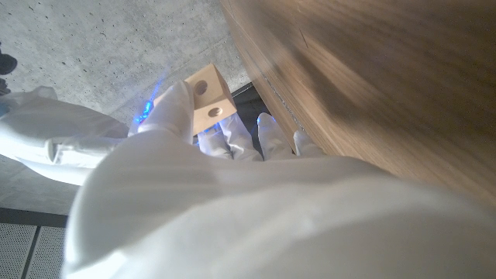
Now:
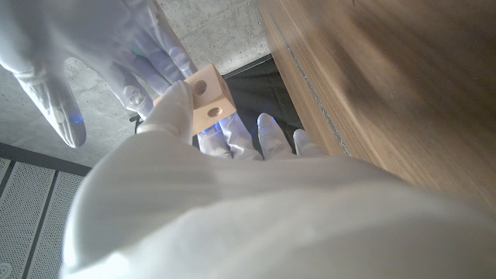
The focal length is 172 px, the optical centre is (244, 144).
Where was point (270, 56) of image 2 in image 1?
[251, 84]
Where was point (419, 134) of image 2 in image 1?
[377, 146]
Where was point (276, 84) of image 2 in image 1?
[260, 109]
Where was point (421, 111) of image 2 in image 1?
[373, 127]
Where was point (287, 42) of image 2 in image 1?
[263, 72]
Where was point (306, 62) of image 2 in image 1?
[281, 89]
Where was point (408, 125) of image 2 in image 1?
[367, 138]
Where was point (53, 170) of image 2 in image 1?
[34, 227]
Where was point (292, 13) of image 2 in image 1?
[263, 50]
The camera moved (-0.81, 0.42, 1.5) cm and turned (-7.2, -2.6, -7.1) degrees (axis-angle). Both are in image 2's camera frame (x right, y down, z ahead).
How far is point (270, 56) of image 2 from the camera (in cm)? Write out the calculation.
Same point in image 1: (251, 84)
Lens distortion: small, but non-square pixels can throw off triangulation
Estimated depth ≈ 79.8 cm
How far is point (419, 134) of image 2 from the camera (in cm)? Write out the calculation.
Same point in image 1: (377, 146)
Lens distortion: small
With the camera's turn undone = (377, 146) rotated by (7.2, 2.6, 7.1) degrees = (390, 142)
Parallax in x = 390 - 419 = -29 px
Pixels from centre = 390 - 244 = 146 px
Depth = (focal length × move right - pixels from centre × move ahead) / parallax = (172 × (-0.81) - 146 × 1.5) / (-29) = (-139.32 - 219) / (-29) = -358.32 / (-29) = 12.4 cm
